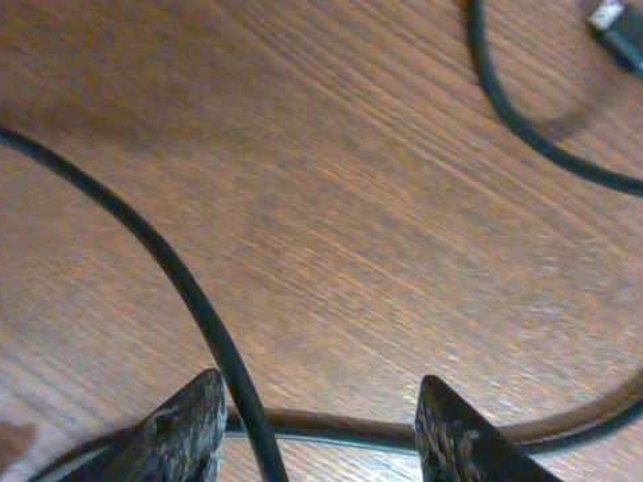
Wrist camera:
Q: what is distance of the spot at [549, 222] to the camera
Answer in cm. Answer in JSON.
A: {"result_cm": 16.9}
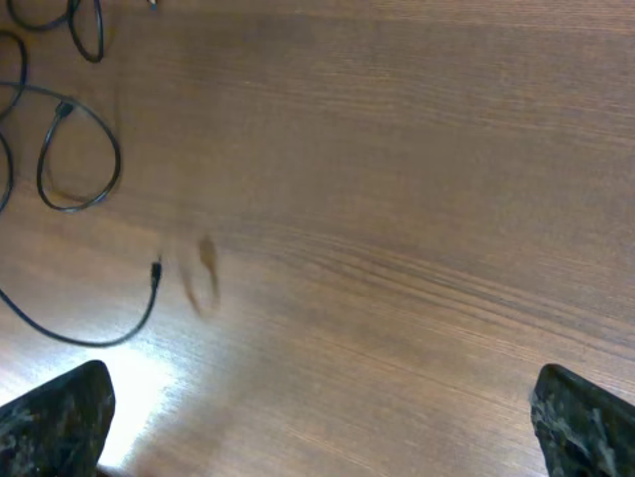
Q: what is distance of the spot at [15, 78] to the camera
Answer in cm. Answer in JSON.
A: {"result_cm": 63.6}
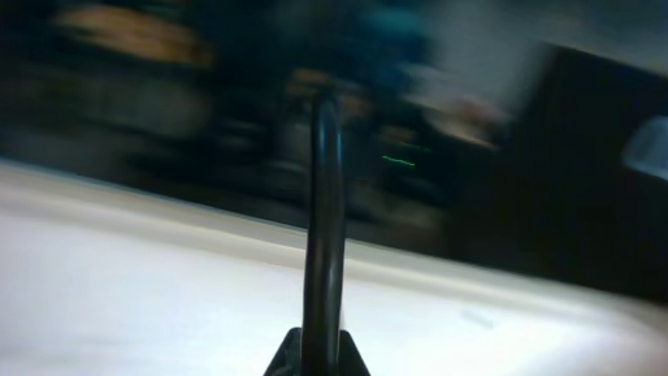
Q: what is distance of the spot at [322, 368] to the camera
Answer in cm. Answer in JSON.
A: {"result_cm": 7.3}
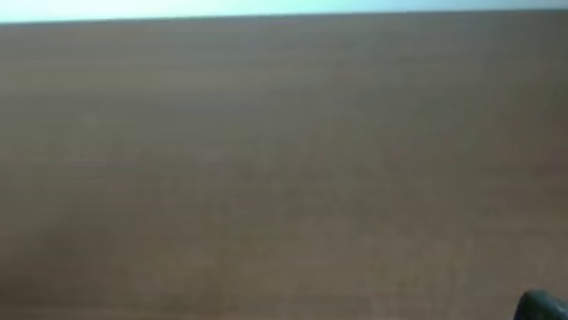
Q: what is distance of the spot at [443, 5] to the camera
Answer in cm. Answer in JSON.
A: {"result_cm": 64.2}
